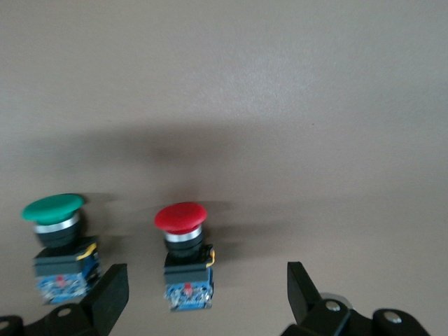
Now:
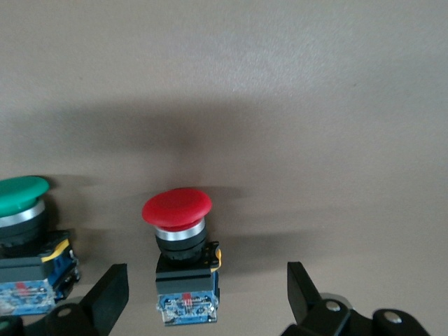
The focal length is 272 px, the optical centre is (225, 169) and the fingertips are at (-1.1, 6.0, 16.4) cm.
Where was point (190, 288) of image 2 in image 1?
[190, 279]
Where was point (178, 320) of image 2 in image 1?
[180, 306]
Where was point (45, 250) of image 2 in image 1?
[79, 250]
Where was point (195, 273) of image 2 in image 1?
[194, 268]
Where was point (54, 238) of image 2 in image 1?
[85, 242]
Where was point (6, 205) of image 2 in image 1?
[51, 216]
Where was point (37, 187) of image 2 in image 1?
[74, 203]
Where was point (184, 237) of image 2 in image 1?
[186, 239]
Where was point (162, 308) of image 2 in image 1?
[168, 296]
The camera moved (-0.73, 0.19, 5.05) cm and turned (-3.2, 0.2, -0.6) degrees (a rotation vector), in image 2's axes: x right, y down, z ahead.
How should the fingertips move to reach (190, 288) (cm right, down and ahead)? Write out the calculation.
Match in image 1: (190, 279)
Lens distortion: small
Without the rotation = (190, 279) rotated by (3.2, -0.2, 0.6) degrees = (189, 261)
Parallax in y = 261 - 288 = -27 px
Pixels from centre = 261 - 169 = 92 px
Depth = (focal length * move down - pixels from centre * move ahead) / parallax = (272 * 0.19 - 92 * 5.05) / (-27) = (51.68 - 464.6) / (-27) = -412.92 / (-27) = 15.3 cm
Right of the camera = (x - centre x) * depth / focal length = (190 - 225) * 15.3 / 272 = -2.0 cm
Down from the camera = (y - centre y) * depth / focal length = (288 - 169) * 15.3 / 272 = 6.7 cm
From the fingertips = (right, down, depth) - fingertips = (-2.0, 6.7, 15.3) - (-1.1, 6.0, 16.4) = (-0.9, 0.7, -1.1) cm
Is that point where the fingertips would close? yes
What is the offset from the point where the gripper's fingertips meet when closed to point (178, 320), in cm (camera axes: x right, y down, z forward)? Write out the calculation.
Match in image 1: (180, 306)
Lens distortion: small
Without the rotation = (180, 306) rotated by (3.2, -0.2, 0.6) degrees = (179, 287)
Parallax in y = 287 - 320 = -33 px
Pixels from centre = 287 - 169 = 118 px
Depth = (focal length * move down - pixels from centre * move ahead) / parallax = (272 * 0.19 - 118 * 5.05) / (-33) = (51.68 - 595.9) / (-33) = -544.22 / (-33) = 16.5 cm
Right of the camera = (x - centre x) * depth / focal length = (178 - 225) * 16.5 / 272 = -2.9 cm
Down from the camera = (y - centre y) * depth / focal length = (320 - 169) * 16.5 / 272 = 9.2 cm
From the fingertips = (right, down, depth) - fingertips = (-2.9, 9.2, 16.5) - (-1.1, 6.0, 16.4) = (-1.8, 3.2, 0.1) cm
Is that point where the fingertips would close? no
